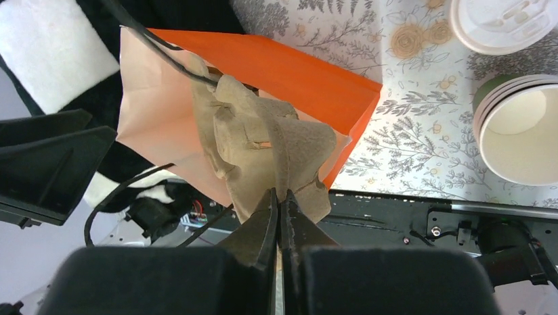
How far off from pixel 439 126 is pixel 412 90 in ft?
0.212

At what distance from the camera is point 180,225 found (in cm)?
74.2

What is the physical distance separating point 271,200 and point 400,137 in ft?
1.226

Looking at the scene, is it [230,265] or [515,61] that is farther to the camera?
[515,61]

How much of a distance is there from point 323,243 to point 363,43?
400 millimetres

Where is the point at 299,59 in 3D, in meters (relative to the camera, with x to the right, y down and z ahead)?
(0.030, -0.143, 0.424)

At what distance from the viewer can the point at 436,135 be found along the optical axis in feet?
1.385

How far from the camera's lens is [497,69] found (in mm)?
365

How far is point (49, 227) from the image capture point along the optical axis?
705mm

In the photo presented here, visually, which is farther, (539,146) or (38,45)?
(38,45)

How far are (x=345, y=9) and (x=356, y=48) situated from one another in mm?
55

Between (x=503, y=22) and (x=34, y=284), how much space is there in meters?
0.974

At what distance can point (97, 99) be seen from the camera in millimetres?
432

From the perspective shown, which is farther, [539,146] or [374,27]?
[374,27]

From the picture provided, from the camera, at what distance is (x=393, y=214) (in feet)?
1.620

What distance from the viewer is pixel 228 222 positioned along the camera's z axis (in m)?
0.662

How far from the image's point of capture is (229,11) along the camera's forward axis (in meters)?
0.455

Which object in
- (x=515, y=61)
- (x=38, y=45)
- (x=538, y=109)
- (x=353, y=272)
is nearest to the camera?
(x=353, y=272)

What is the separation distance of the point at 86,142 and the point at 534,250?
475 mm

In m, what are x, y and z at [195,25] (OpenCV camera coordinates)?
(-0.126, -0.200, 0.442)

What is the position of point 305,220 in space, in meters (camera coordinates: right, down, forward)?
(0.009, 0.022, 0.101)

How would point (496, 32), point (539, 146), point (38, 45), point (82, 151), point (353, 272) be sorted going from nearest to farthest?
point (353, 272) < point (82, 151) < point (496, 32) < point (539, 146) < point (38, 45)

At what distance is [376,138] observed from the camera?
1.509ft
